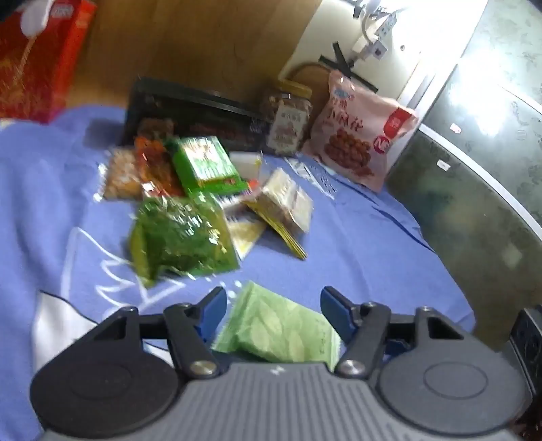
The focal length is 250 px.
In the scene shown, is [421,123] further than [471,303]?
Yes

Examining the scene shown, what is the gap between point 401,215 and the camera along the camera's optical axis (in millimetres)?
545

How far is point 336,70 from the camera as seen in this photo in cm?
48.8

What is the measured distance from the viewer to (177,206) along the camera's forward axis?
184 millimetres

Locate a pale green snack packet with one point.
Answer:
(281, 329)

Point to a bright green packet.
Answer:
[207, 163]

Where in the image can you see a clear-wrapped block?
(288, 200)

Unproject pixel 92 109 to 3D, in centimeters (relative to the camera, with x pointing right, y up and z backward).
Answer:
(-30.2, 20.2, -29.1)

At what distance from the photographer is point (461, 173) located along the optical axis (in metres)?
0.53

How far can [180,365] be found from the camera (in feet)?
0.20

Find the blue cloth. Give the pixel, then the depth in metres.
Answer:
(356, 244), 0.332 metres

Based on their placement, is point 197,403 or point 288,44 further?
point 288,44

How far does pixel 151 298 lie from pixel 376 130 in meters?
0.54

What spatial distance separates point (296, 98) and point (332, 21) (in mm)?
236

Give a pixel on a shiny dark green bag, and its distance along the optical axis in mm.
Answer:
[180,237], 173 mm

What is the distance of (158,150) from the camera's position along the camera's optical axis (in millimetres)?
226

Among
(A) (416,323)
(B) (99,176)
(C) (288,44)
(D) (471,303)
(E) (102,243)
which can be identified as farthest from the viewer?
(D) (471,303)

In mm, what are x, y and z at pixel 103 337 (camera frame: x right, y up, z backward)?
(-62, -37, -68)

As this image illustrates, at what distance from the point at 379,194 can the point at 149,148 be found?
52.4 cm

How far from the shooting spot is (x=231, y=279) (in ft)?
0.64

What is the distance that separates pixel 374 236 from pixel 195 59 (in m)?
0.45

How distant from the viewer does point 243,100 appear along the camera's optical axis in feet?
1.57
